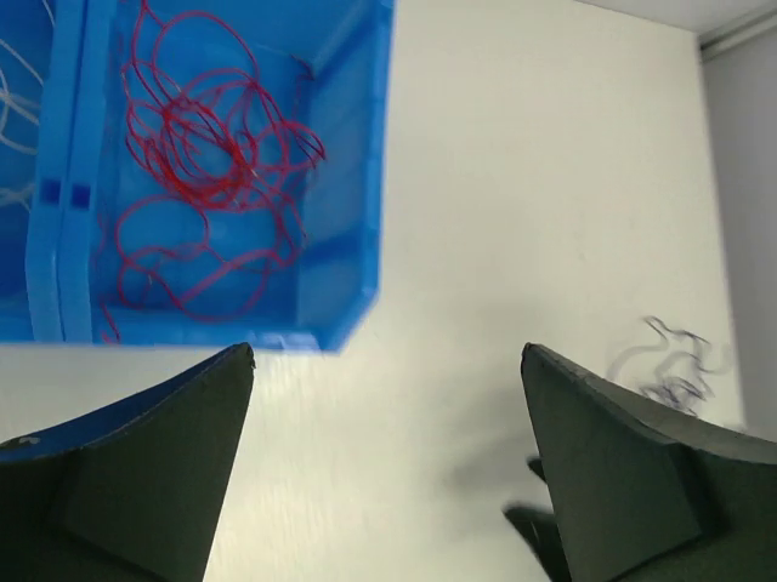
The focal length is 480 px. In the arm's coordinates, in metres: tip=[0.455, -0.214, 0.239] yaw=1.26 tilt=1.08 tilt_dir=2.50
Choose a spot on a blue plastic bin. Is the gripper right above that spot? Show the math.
Blue plastic bin: pixel (39, 247)
Where the gripper would land: (232, 348)
Error right in the image ≈ -0.103 m
Error up in the image ≈ 0.042 m
Image right, in the arm's axes = (cos(yaw), sin(yaw)) = (cos(1.26), sin(1.26)) = (0.306, 0.952)
Image up, in the arm's axes = (-sin(yaw), cos(yaw)) = (-0.952, 0.306)
Move = error right * image right + error up * image up = -0.103 * (0.306, 0.952) + 0.042 * (-0.952, 0.306) = (-0.072, -0.085) m
New position = tip + move = (0.455, -0.214) + (-0.072, -0.085) = (0.383, -0.299) m
Distance to move = sqrt((-0.072)^2 + (-0.085)^2) = 0.111 m
Lined up (within 0.02 m)? 0.111 >= 0.02, so no
